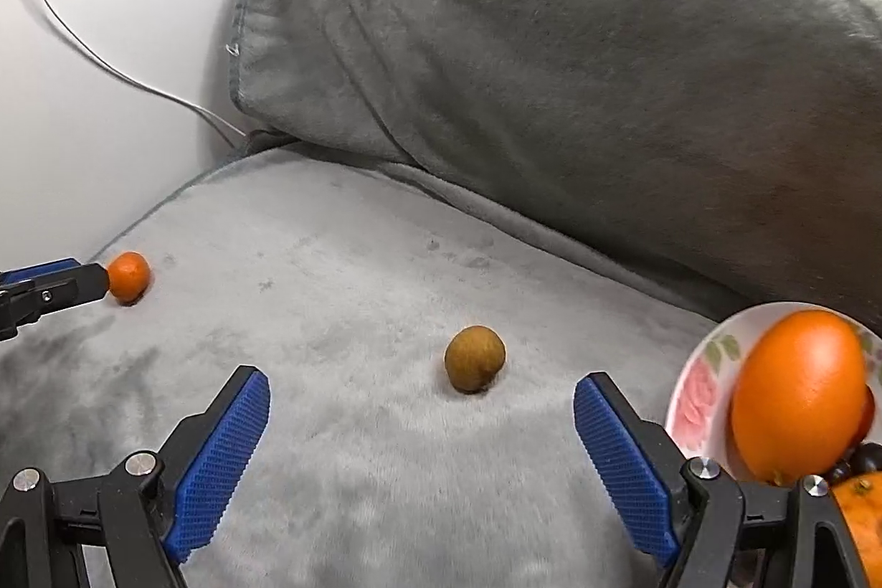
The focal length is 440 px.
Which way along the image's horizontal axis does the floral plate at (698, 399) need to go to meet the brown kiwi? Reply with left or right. Left
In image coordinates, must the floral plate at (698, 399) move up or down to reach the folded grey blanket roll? Up
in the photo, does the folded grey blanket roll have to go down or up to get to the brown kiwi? Down
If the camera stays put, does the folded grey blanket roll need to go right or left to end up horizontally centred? Left
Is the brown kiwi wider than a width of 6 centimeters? No
